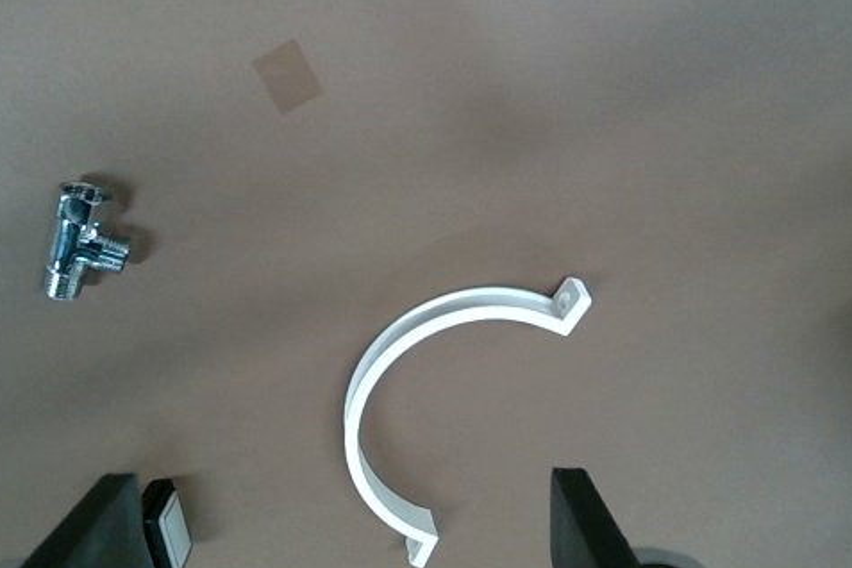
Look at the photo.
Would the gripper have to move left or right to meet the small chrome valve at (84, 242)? Left
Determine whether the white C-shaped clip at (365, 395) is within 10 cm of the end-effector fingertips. No
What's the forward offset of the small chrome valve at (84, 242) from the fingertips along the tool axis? 18.0 cm
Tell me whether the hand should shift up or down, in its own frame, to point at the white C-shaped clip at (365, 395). Down
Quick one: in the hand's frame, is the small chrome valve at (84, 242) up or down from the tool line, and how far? Up: 3.7 cm
